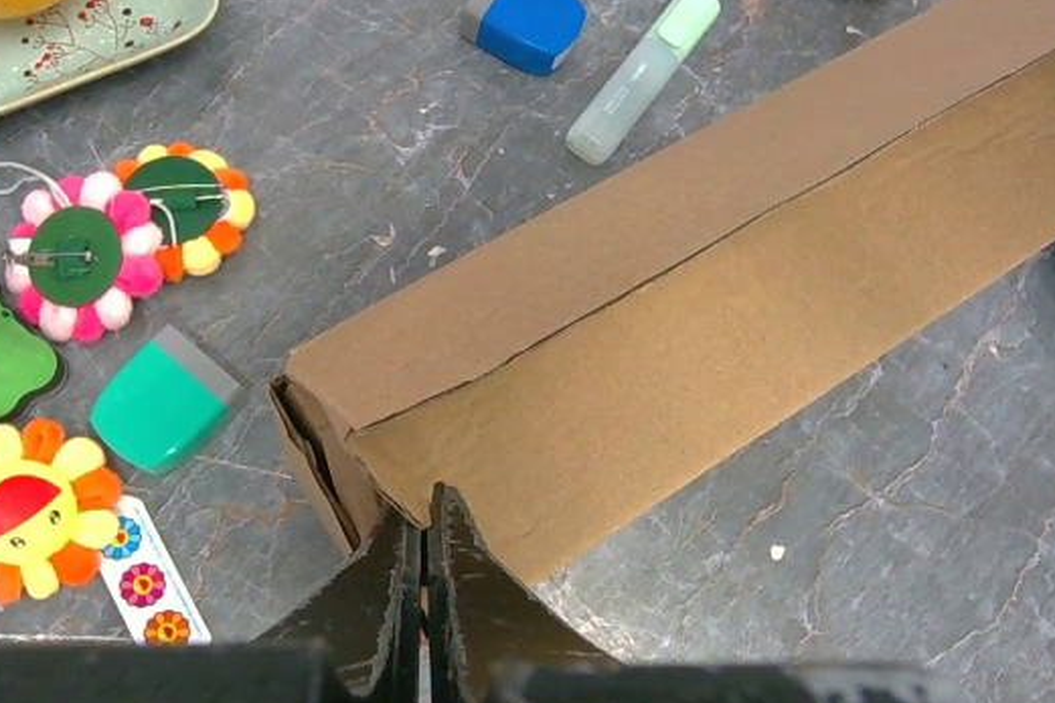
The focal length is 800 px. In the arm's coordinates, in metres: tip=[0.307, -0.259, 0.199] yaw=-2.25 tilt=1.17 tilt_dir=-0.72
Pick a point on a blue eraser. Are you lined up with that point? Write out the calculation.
Blue eraser: at (521, 15)
Spot straight below the gripper: (393, 581)
Offset right in the picture ≈ 0.057 m
Offset up in the picture ≈ 0.265 m
Picture right, in the arm's axes = (cos(yaw), sin(yaw)) = (cos(-2.25), sin(-2.25)) = (-0.628, -0.778)
Picture up, in the arm's axes = (-sin(yaw), cos(yaw)) = (0.778, -0.628)
Move = offset right × picture right + offset up × picture up = 0.057 × (-0.628, -0.778) + 0.265 × (0.778, -0.628) = (0.170, -0.211) m
Goal = tip + move = (0.307, -0.259) + (0.170, -0.211) = (0.477, -0.470) m
Distance to move = √(0.170² + (-0.211)²) = 0.271 m
Lined up (within 0.02 m)? 0.271 ≥ 0.02, so no
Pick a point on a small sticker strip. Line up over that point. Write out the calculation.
Small sticker strip: at (138, 572)
Spot straight below the gripper: (393, 581)
Offset right in the picture ≈ -0.102 m
Offset up in the picture ≈ 0.004 m
Picture right, in the arm's axes = (cos(yaw), sin(yaw)) = (cos(-2.25), sin(-2.25)) = (-0.628, -0.778)
Picture up, in the arm's axes = (-sin(yaw), cos(yaw)) = (0.778, -0.628)
Move = offset right × picture right + offset up × picture up = -0.102 × (-0.628, -0.778) + 0.004 × (0.778, -0.628) = (0.067, 0.077) m
Goal = tip + move = (0.307, -0.259) + (0.067, 0.077) = (0.374, -0.182) m
Distance to move = √(0.067² + 0.077²) = 0.102 m
Lined up before the move (within 0.02 m)? 0.102 ≥ 0.02, so no
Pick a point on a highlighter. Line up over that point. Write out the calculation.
Highlighter: at (648, 69)
Spot straight below the gripper: (393, 581)
Offset right in the picture ≈ 0.121 m
Offset up in the picture ≈ 0.244 m
Picture right, in the arm's axes = (cos(yaw), sin(yaw)) = (cos(-2.25), sin(-2.25)) = (-0.628, -0.778)
Picture up, in the arm's axes = (-sin(yaw), cos(yaw)) = (0.778, -0.628)
Move = offset right × picture right + offset up × picture up = 0.121 × (-0.628, -0.778) + 0.244 × (0.778, -0.628) = (0.114, -0.247) m
Goal = tip + move = (0.307, -0.259) + (0.114, -0.247) = (0.421, -0.506) m
Distance to move = √(0.114² + (-0.247)²) = 0.272 m
Lined up before the move (within 0.02 m)? 0.272 ≥ 0.02, so no
